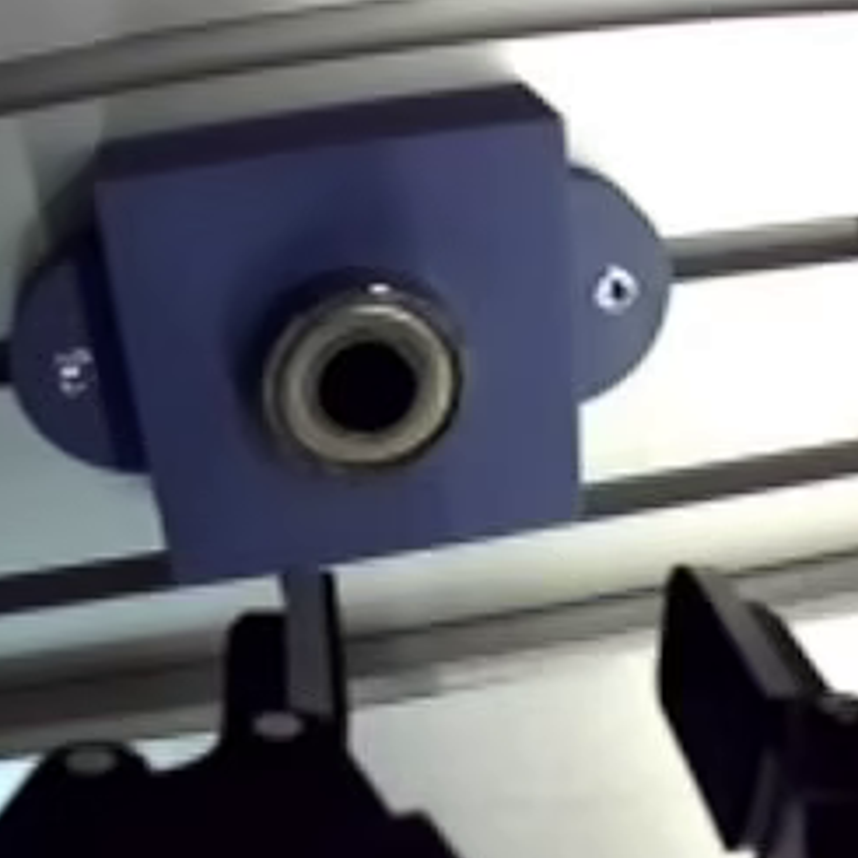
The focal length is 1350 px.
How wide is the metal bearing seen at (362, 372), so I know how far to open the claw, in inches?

About 1.2 inches.

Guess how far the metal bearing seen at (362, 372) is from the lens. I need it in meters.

About 0.217 meters.

